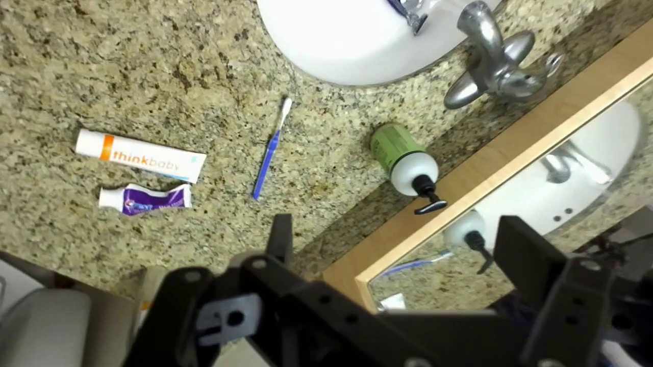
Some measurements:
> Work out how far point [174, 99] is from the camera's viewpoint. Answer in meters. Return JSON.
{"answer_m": 0.509}
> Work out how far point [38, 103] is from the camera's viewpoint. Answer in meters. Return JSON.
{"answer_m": 0.473}
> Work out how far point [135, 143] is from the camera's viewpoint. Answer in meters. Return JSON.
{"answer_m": 0.509}
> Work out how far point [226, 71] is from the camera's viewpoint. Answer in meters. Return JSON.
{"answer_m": 0.503}
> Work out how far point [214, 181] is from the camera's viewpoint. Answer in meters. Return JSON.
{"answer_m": 0.596}
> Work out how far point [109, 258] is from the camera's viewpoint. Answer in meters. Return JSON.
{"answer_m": 0.640}
